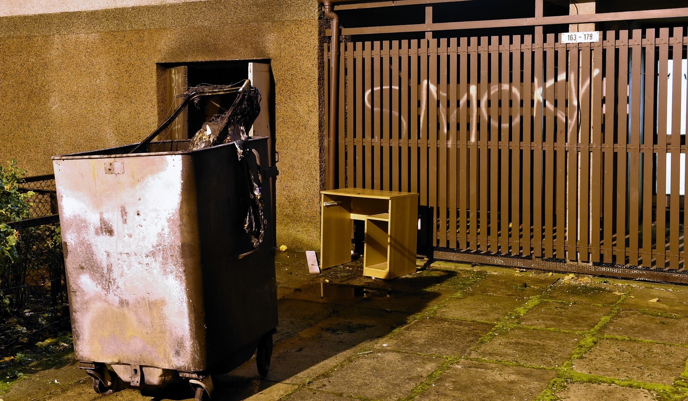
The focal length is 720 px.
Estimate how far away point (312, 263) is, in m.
8.08
